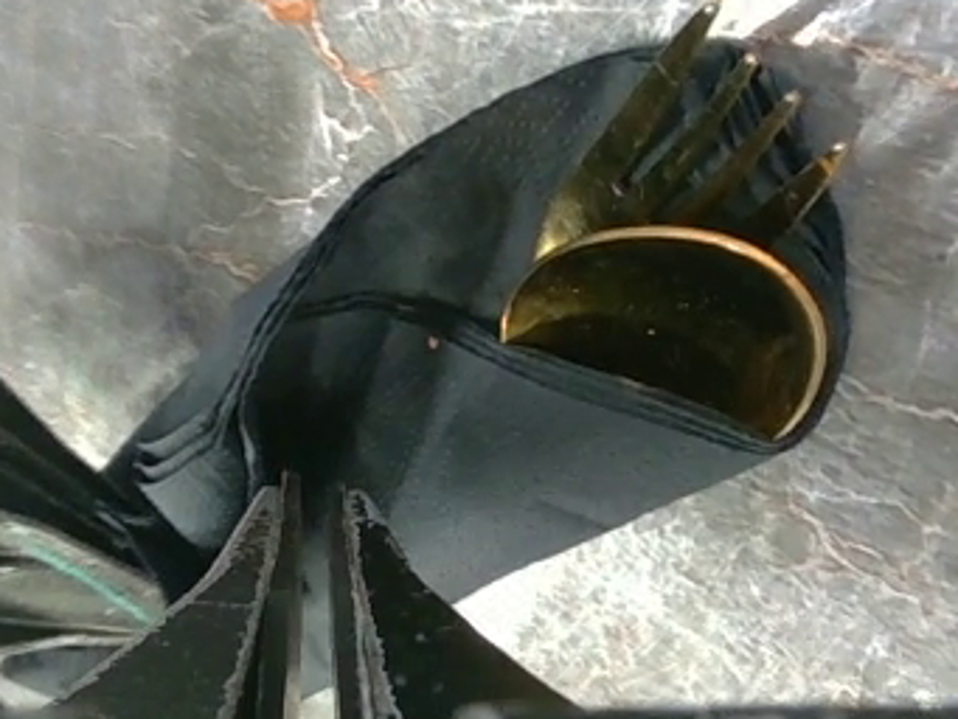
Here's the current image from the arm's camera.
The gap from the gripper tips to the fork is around 5.8 cm.
